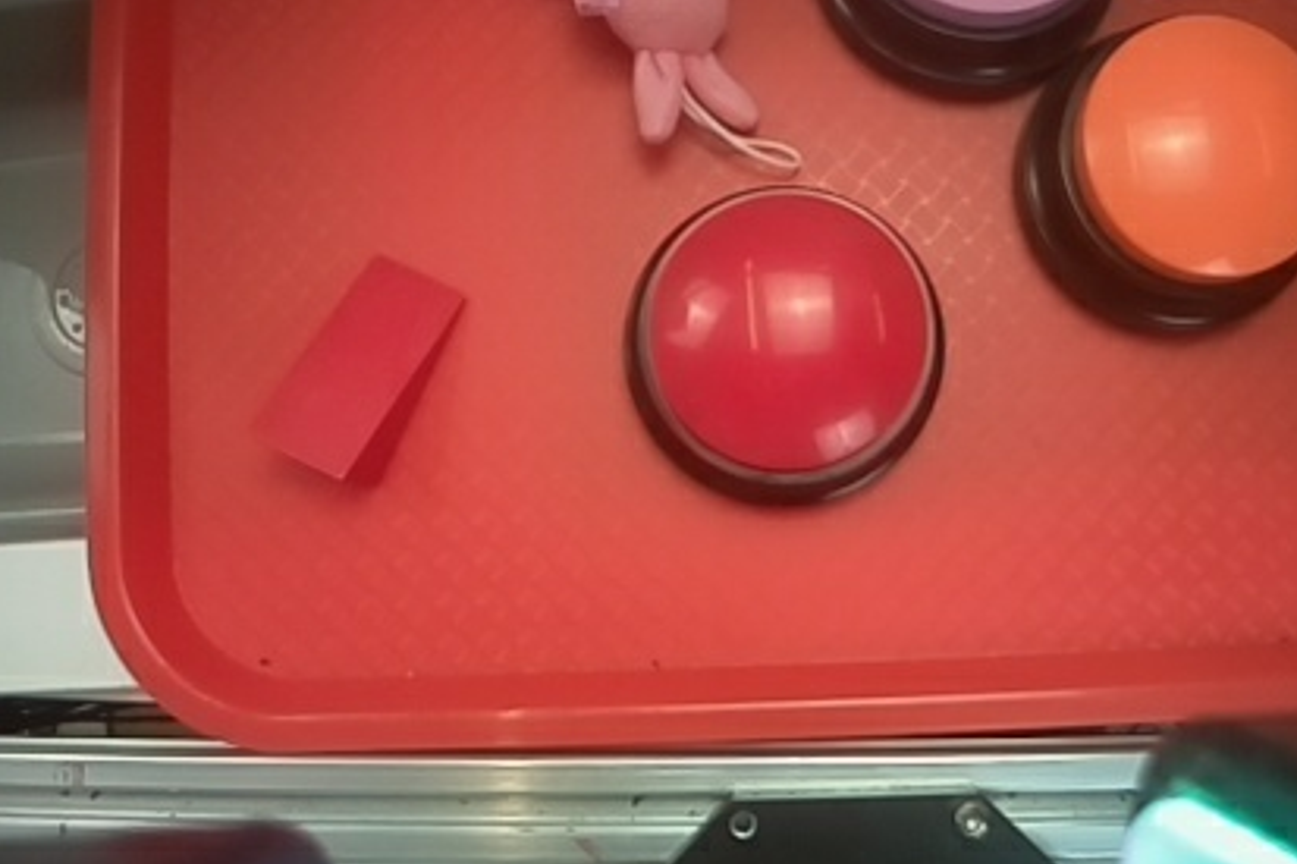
Tell me if the red button would slide into a 4 cm opening without touching the sides. Return a boolean. false
i need the depth for the tray Approximately 29.4 cm.
How far away from the viewer does the block sit? Maybe 28.2 cm.
